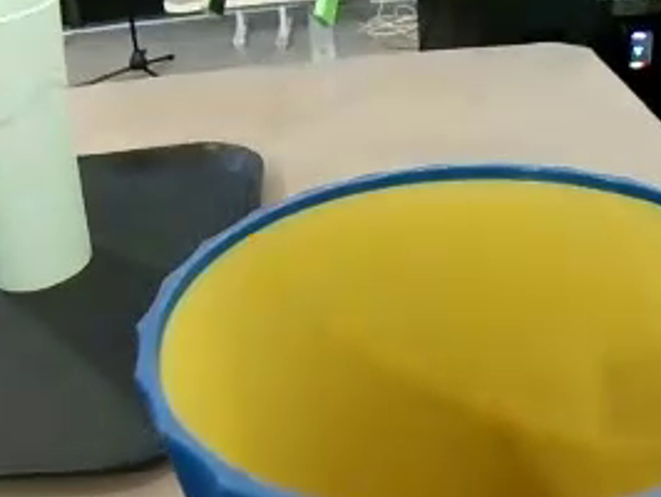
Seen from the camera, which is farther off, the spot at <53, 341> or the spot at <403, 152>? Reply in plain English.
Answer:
The spot at <403, 152>.
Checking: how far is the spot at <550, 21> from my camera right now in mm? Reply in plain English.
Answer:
Looks like 1720 millimetres.
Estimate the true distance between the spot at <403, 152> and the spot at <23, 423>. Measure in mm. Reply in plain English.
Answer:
Just about 345 millimetres.
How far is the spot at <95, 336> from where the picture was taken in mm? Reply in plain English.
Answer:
About 455 millimetres from the camera.
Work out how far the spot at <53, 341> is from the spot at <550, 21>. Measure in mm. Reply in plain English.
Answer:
Just about 1479 millimetres.
